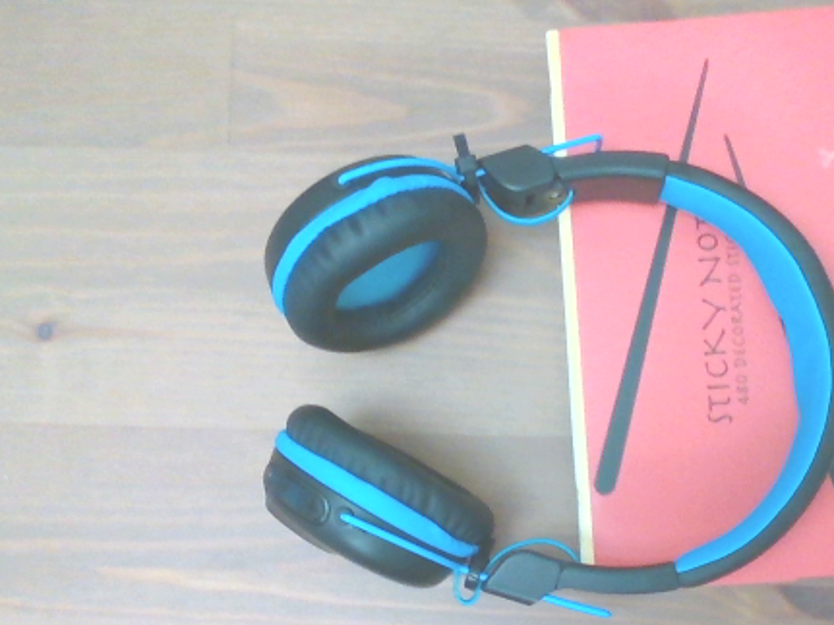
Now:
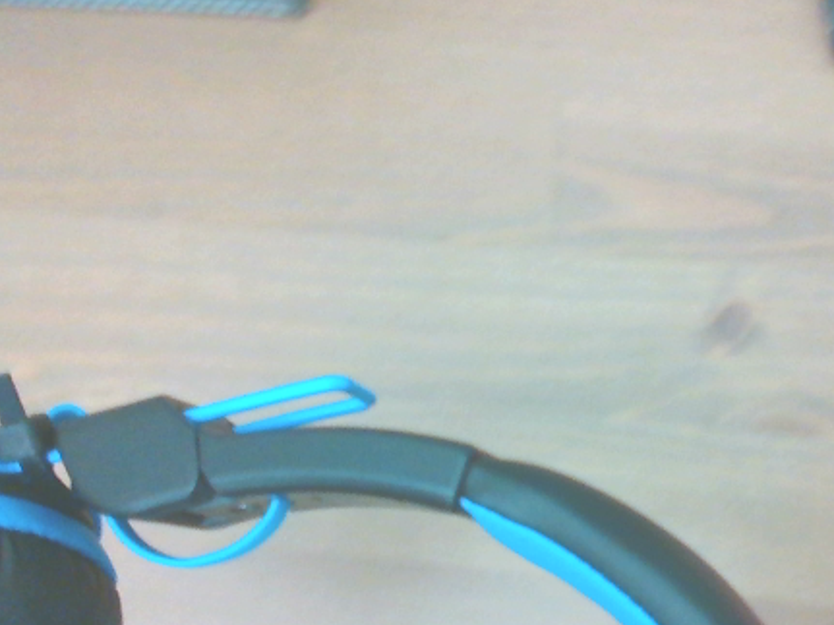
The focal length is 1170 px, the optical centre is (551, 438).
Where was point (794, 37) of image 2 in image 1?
out of view
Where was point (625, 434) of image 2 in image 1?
hidden
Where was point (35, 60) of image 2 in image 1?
out of view
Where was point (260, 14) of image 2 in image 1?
out of view
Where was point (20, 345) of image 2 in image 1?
out of view
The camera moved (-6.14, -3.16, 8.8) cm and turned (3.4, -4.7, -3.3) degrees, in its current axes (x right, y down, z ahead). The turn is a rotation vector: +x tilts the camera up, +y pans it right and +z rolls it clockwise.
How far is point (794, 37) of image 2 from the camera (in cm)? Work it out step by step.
In image 1: out of view, so can't triangulate
Depth by eye ≈ 30.9 cm
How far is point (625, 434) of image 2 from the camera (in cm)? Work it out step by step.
In image 1: hidden, so can't triangulate
Depth by eye ≈ 30.1 cm
